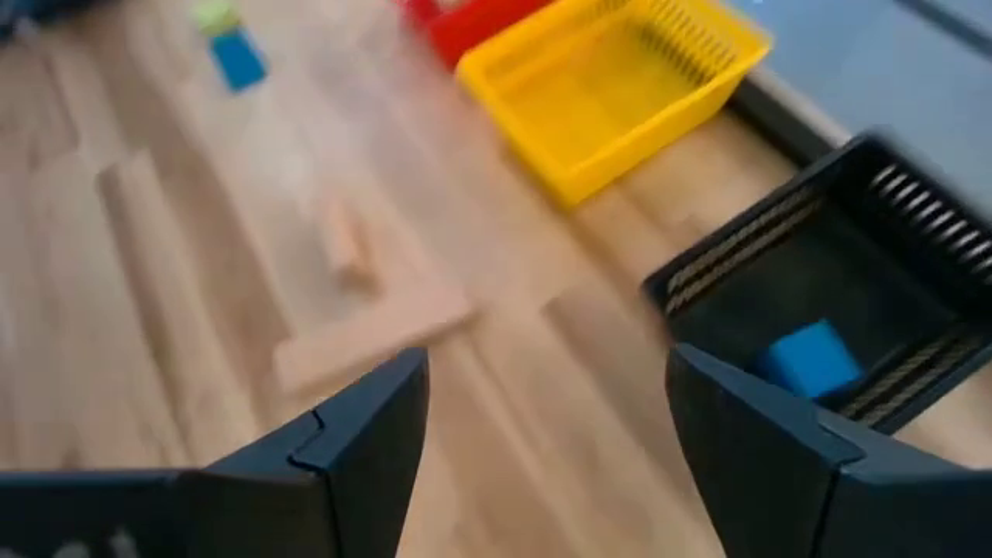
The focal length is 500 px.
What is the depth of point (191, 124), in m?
0.400
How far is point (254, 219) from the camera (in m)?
0.355
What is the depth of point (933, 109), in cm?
31.4
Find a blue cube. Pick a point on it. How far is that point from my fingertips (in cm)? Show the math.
Where the fingertips would meet: at (552, 367), depth: about 10.9 cm
Blue cube: at (814, 357), depth: about 24.1 cm
Ahead = object depth - fingertip depth = 24.1 - 10.9 = 13.2 cm
Right of the fingertips: about 14.0 cm
Down from the fingertips: about 1.8 cm
Distance = sqrt(ahead^2 + right^2 + down^2) = sqrt(13.2^2 + 14.0^2 + 1.8^2) = 19.3 cm
